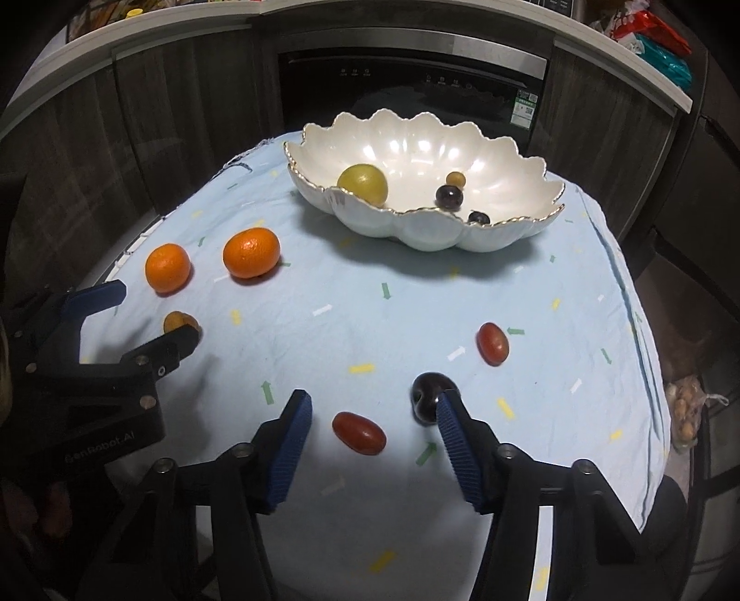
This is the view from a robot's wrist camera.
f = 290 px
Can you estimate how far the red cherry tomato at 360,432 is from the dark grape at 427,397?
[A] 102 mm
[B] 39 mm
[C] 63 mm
B
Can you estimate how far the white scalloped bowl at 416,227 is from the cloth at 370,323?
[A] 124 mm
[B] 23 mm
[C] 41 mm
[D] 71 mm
D
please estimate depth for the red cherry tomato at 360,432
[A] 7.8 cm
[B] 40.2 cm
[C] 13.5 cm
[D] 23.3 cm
C
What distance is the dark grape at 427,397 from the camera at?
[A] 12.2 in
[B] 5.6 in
B
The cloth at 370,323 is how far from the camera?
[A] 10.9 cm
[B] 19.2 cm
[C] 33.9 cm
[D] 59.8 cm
B
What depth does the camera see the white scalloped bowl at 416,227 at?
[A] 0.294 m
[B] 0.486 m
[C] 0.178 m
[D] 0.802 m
C
